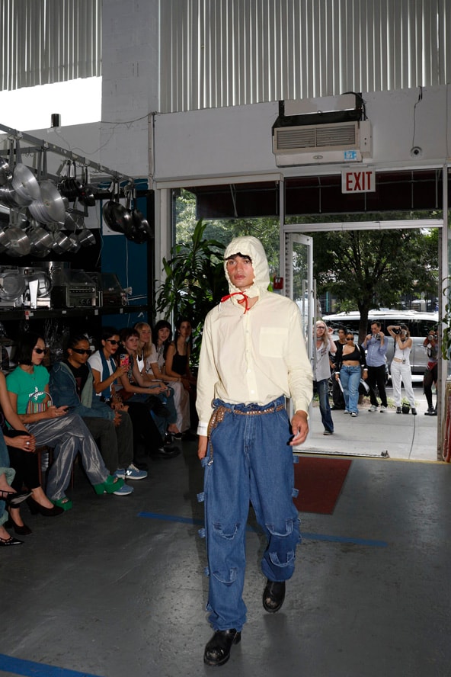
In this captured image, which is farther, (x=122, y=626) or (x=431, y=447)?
(x=431, y=447)

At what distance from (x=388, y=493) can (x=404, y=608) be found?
184 cm

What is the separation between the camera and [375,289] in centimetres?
944

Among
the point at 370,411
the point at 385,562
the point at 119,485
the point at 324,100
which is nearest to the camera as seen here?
the point at 385,562

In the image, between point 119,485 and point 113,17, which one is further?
point 113,17

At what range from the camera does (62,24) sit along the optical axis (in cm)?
766

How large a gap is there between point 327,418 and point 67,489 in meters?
3.26

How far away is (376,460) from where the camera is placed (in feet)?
19.5

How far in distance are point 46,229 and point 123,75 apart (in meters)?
2.37

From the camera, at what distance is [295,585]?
10.8ft

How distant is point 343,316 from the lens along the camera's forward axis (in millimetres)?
9851

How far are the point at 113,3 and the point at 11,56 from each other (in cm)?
166

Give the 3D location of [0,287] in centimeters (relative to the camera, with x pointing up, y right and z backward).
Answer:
(41, -180, -523)

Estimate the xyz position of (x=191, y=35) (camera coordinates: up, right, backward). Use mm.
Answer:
(3300, -369, -7076)

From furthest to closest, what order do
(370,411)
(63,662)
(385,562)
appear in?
(370,411), (385,562), (63,662)

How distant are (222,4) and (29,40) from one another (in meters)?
2.50

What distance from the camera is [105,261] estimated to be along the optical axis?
7.27 meters

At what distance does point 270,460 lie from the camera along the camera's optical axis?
2.61 meters

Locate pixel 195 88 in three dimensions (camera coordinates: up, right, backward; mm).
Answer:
(2711, -326, -7054)

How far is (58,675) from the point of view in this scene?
2.48 meters

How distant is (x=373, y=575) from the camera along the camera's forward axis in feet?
11.2

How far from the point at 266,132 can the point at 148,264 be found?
6.08 feet

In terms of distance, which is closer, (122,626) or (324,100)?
(122,626)
